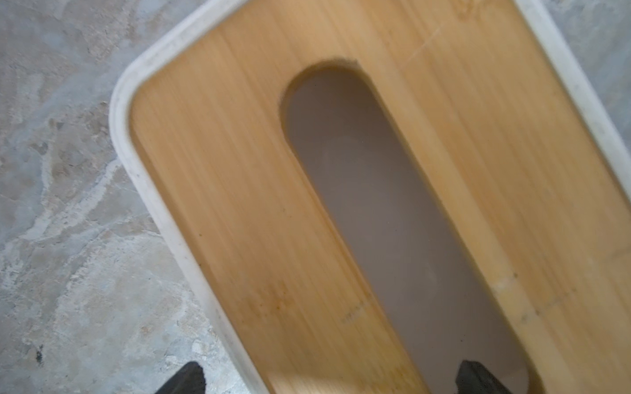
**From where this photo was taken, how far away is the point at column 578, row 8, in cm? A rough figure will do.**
13 cm

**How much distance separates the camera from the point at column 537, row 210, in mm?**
129 mm

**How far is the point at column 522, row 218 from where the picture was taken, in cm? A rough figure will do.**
13 cm

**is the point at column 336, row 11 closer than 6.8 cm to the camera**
no

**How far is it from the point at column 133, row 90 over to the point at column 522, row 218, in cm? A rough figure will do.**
20 cm

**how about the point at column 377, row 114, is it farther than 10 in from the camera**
no

